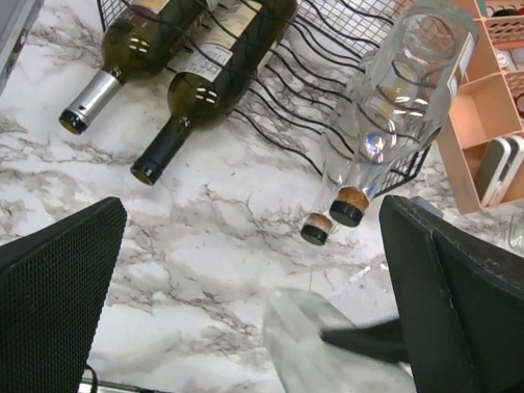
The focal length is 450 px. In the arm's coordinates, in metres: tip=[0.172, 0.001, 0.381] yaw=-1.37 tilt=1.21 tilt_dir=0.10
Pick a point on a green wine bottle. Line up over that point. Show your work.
Green wine bottle: at (141, 42)
Spot straight below the gripper: (177, 273)
Error right in the picture ≈ -0.058 m
Error up in the picture ≈ 0.232 m
Picture right, in the arm's axes = (cos(yaw), sin(yaw)) = (cos(-1.37), sin(-1.37)) = (0.199, -0.980)
Picture up, in the arm's axes = (-sin(yaw), cos(yaw)) = (0.980, 0.199)
Move = error right × picture right + error up × picture up = -0.058 × (0.199, -0.980) + 0.232 × (0.980, 0.199) = (0.216, 0.103) m
New position = tip + move = (0.172, 0.001) + (0.216, 0.103) = (0.388, 0.104) m
Length of the move = √(0.216² + 0.103²) = 0.239 m
Already lined up (within 0.02 m)? 0.239 ≥ 0.02, so no
